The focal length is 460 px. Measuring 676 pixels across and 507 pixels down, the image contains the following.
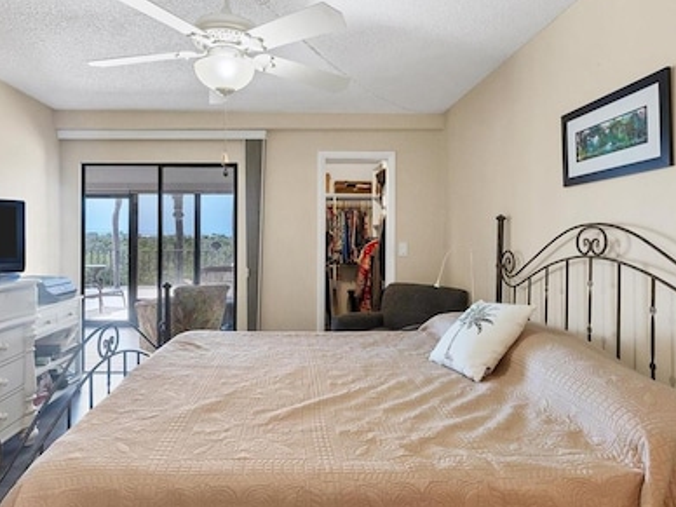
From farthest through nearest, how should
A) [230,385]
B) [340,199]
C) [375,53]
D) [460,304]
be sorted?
[340,199] > [460,304] > [375,53] > [230,385]

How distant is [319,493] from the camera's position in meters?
1.20

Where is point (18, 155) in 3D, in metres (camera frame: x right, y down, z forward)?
(-2.50, -0.76, 3.35)

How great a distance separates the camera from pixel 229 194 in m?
4.28

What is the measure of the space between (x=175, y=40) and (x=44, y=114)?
206 centimetres

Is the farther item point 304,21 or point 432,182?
point 432,182

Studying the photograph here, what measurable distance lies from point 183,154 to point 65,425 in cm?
238

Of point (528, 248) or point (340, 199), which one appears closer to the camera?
point (528, 248)

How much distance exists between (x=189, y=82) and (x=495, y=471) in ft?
10.0

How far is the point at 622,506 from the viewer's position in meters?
1.24

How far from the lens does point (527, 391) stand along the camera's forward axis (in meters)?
1.82

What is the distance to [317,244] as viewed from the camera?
13.9ft

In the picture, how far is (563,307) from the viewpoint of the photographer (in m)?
2.45

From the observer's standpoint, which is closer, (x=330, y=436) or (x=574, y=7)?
(x=330, y=436)

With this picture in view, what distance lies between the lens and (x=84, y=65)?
9.19ft

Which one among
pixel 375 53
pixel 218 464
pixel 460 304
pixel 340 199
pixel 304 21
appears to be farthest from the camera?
pixel 340 199

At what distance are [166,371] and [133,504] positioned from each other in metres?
0.94

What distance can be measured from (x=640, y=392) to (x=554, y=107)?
152 centimetres

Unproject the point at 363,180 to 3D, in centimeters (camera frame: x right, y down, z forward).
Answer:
(29, -92, 566)

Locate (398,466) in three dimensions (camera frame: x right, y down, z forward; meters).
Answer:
(0.15, 0.56, 1.28)

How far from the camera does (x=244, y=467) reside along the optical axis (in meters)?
1.25

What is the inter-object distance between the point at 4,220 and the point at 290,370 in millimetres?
2227

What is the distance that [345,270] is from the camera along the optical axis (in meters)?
5.42
